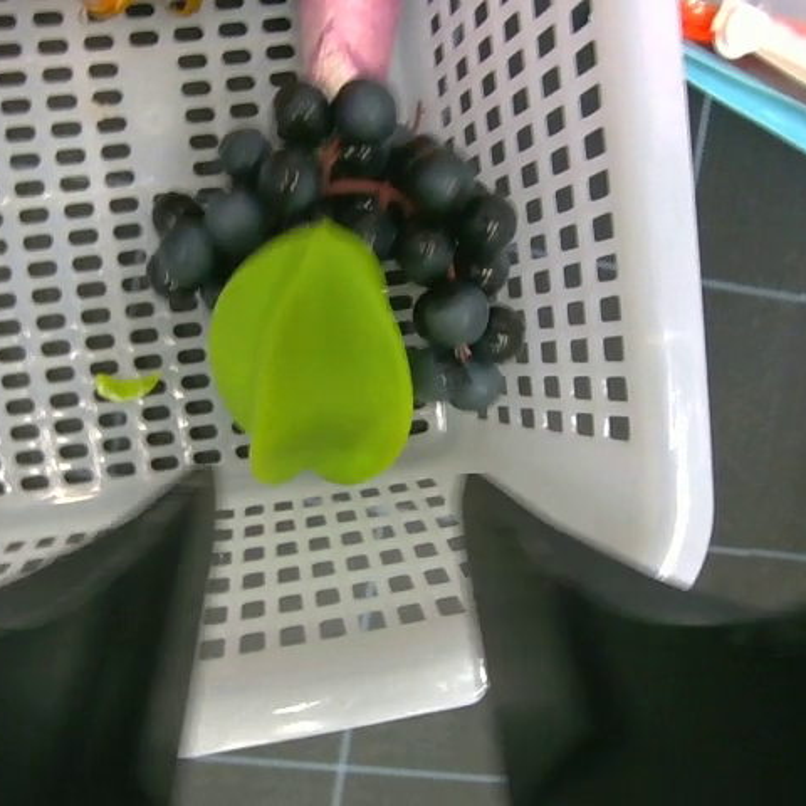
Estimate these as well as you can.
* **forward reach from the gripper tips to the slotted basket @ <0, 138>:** 13.6 cm.
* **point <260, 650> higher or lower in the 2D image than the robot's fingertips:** Lower.
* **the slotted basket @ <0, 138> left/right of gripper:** Left.
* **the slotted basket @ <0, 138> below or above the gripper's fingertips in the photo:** Above.
